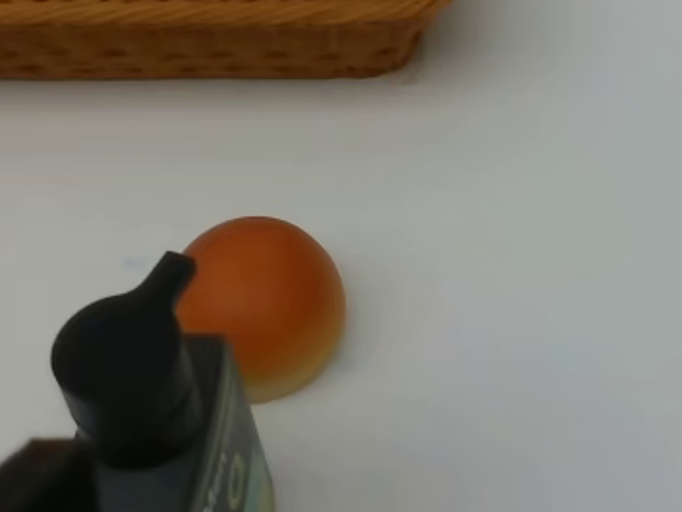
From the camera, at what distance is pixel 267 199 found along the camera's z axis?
0.504m

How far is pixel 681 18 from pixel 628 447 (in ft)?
0.789

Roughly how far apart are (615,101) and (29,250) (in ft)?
0.856

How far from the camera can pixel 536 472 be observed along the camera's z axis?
41.4 cm

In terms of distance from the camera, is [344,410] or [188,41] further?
[188,41]

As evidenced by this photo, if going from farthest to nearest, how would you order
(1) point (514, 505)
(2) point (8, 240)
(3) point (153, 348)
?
(2) point (8, 240) > (1) point (514, 505) > (3) point (153, 348)

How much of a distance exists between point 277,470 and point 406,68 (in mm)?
213

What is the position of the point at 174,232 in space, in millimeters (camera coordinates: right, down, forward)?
(-68, -10, 497)

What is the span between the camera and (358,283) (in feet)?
1.550

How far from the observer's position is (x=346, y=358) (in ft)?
1.478

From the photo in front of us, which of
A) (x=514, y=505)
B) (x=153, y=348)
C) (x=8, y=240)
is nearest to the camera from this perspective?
(x=153, y=348)

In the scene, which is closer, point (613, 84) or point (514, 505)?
point (514, 505)

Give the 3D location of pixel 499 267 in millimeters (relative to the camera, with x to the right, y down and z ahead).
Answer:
(64, 5, 471)

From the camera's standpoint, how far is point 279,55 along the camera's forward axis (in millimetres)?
529

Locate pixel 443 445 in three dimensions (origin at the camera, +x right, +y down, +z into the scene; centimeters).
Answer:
(3.7, 6.8, 42.4)

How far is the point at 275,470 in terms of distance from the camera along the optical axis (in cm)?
42.4

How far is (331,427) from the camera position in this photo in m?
0.433

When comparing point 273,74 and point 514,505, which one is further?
point 273,74

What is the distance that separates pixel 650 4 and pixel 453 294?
0.203m

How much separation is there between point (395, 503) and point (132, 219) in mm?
172

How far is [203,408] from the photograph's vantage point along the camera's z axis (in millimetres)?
322

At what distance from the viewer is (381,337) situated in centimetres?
45.6

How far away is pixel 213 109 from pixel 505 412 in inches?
8.09
